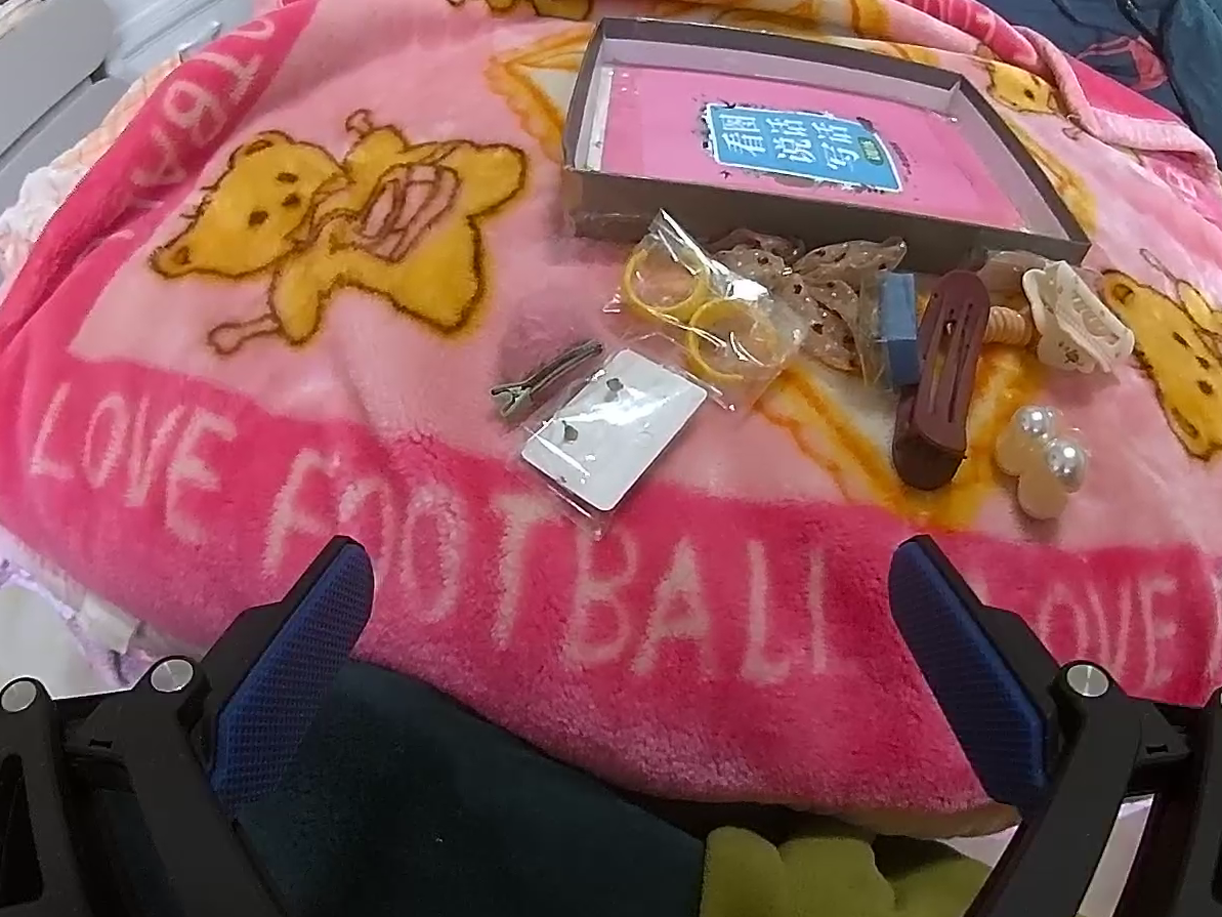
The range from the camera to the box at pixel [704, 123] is fifteen inches.
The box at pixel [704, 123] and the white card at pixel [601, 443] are ten inches apart.
